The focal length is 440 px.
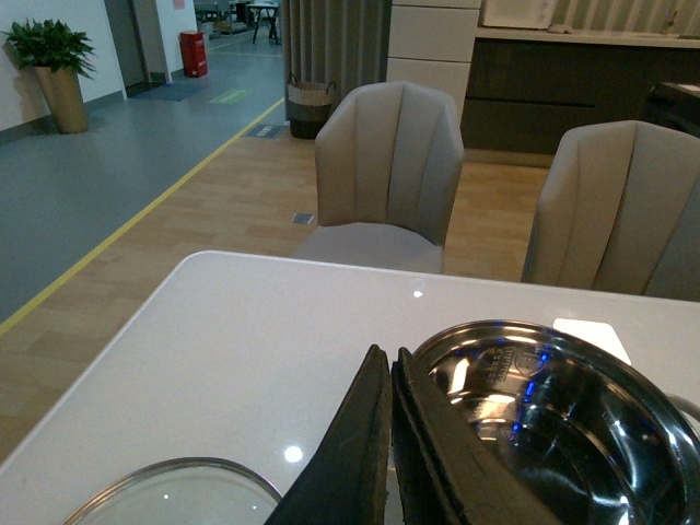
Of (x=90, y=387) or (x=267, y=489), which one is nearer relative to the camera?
(x=267, y=489)

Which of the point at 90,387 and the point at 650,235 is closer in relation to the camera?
the point at 90,387

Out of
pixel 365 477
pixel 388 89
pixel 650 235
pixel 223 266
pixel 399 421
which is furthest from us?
pixel 388 89

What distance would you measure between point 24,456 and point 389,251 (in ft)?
3.567

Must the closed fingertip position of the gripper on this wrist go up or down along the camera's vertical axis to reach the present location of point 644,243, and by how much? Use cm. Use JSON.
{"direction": "up", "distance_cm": 8.7}

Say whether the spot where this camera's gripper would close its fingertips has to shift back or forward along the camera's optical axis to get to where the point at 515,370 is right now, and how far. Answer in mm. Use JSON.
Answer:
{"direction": "forward", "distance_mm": 334}

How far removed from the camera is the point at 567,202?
1.062 meters

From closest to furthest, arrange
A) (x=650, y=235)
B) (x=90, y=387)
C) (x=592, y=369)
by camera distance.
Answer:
(x=592, y=369), (x=90, y=387), (x=650, y=235)

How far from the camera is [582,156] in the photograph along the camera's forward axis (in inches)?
40.97

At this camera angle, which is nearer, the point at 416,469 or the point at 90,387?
the point at 416,469

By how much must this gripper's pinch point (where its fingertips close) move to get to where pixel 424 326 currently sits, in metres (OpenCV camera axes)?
(0.104, 0.065, 0.555)

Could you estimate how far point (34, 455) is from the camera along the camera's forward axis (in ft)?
1.479

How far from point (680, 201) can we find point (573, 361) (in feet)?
2.893

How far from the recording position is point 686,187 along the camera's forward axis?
101.4cm

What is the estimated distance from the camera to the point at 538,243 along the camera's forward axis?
1.088 m

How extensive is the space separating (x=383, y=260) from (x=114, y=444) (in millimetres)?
975

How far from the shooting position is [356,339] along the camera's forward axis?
62.9 cm

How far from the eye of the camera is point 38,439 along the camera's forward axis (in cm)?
46.7

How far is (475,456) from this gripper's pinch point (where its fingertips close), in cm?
3.7

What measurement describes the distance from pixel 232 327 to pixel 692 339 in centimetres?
69.6

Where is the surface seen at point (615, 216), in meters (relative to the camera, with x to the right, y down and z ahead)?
(0.681, -0.136, 1.112)

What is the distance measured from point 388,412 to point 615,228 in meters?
1.260

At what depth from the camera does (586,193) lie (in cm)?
107.1

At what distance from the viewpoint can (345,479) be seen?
0.062m

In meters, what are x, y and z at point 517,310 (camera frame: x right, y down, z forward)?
(0.270, 0.066, 0.700)

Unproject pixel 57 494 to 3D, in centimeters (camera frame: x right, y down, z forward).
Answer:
(-28.2, 21.8, 41.7)

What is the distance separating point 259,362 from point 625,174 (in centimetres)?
100.5
